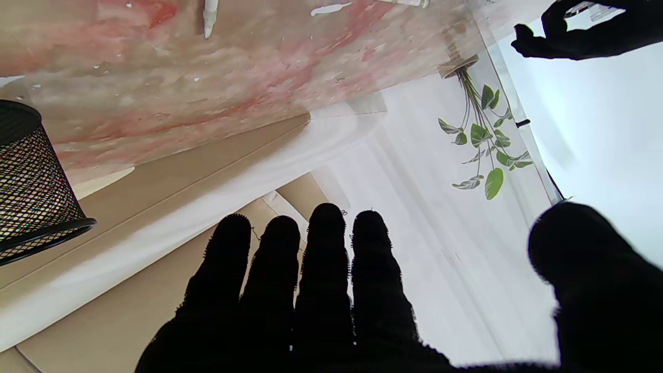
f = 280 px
How far back from the lens is the point at 133,17 (centimeters)?
The point at 133,17 sits about 17.3 centimeters away.
What is the distance between the camera and the point at 500,301 (centimeters)?
About 80.6 centimeters from the camera.
Tell me by how much the point at 456,184 is farther from the camera than the point at 20,216. (in centimeters)
by 64.7 centimeters
Checking: how far is the point at 456,184 from the point at 46,273 (centimeters)?
About 90.4 centimeters apart.
